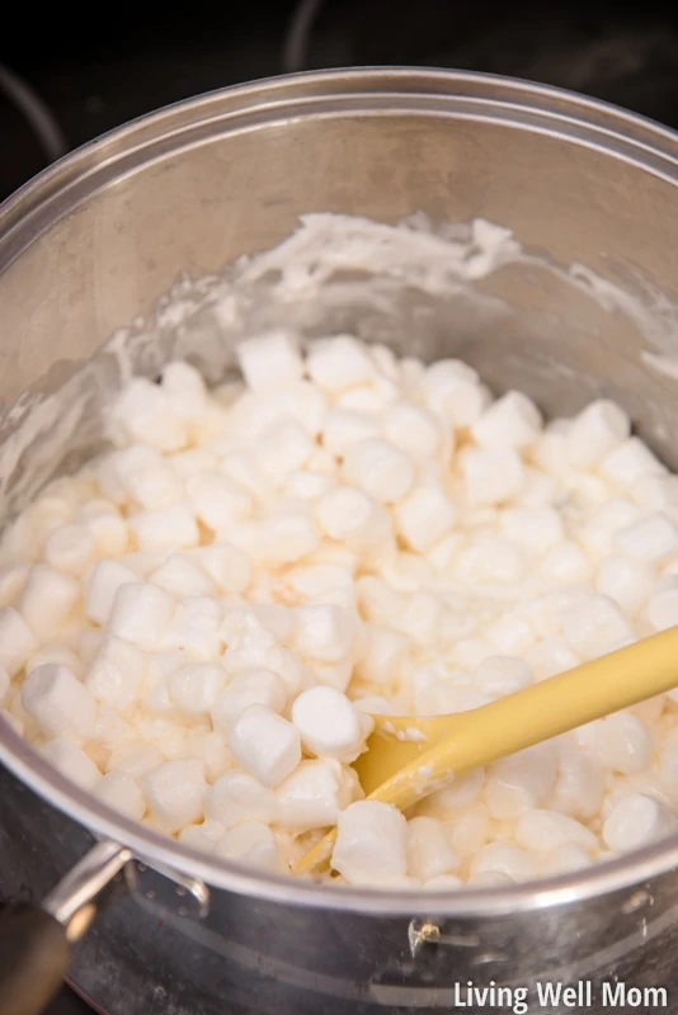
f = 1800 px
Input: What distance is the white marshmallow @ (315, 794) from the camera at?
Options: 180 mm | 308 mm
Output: 308 mm
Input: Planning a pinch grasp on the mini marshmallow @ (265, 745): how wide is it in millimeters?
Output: 11 mm
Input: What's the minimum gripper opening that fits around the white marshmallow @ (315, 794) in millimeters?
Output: 11 mm
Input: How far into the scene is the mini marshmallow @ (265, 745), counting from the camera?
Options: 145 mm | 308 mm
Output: 308 mm
